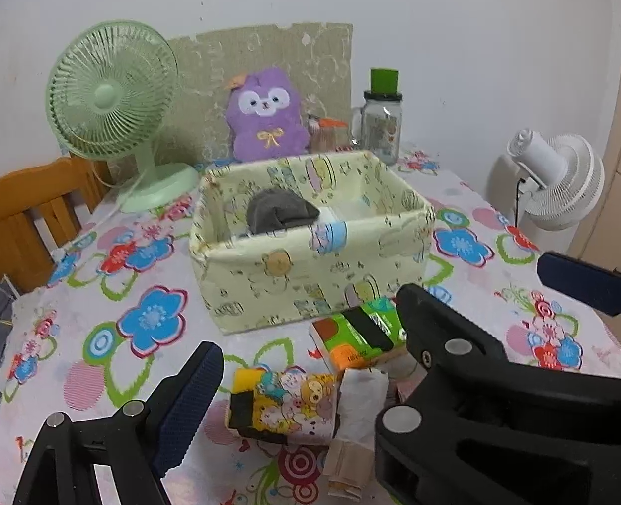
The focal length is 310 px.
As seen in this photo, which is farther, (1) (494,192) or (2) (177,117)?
(1) (494,192)

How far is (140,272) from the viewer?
13.46 inches

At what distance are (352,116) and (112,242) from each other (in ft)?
1.602

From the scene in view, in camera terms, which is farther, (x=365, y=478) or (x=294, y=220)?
(x=294, y=220)

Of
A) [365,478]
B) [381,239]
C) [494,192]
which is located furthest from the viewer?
[494,192]

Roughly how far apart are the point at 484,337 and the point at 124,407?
0.344 ft

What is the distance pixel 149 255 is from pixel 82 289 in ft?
0.358

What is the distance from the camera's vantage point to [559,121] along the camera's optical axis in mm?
680

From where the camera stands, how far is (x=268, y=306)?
0.809 ft

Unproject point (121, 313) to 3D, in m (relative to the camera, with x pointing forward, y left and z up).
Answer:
(0.287, 0.210, -0.065)

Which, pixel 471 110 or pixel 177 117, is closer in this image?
pixel 177 117

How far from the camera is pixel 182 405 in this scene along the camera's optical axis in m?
0.079

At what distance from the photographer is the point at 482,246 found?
351 millimetres

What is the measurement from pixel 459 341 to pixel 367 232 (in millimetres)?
159

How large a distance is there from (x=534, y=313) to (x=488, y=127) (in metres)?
0.638

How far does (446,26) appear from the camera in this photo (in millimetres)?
508

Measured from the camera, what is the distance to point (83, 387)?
0.692 ft

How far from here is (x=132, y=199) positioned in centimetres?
46.9

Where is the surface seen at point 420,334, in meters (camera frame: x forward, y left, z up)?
(0.083, -0.032, -0.024)

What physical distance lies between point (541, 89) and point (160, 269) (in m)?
1.037

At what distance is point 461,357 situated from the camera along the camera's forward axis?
0.062 m

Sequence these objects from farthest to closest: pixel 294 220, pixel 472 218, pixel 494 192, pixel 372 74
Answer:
1. pixel 494 192
2. pixel 372 74
3. pixel 472 218
4. pixel 294 220

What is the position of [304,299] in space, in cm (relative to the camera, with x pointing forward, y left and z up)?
(25.1, 0.5, -3.9)
